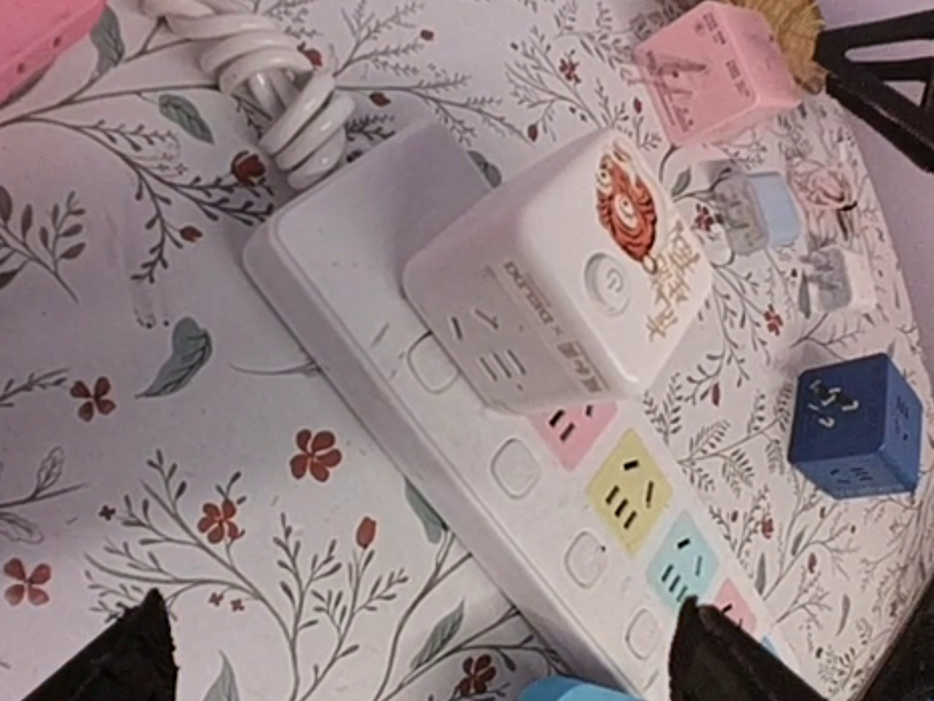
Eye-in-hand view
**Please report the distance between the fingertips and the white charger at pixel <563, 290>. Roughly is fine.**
Looks like 9 cm.

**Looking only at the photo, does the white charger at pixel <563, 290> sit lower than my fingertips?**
No.

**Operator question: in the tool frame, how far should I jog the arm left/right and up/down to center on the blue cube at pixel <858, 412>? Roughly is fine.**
Move 23 cm to the right and 10 cm down.

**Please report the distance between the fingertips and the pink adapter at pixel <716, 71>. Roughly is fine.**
Looks like 31 cm.

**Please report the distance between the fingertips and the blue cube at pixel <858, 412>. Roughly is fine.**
Looks like 31 cm.

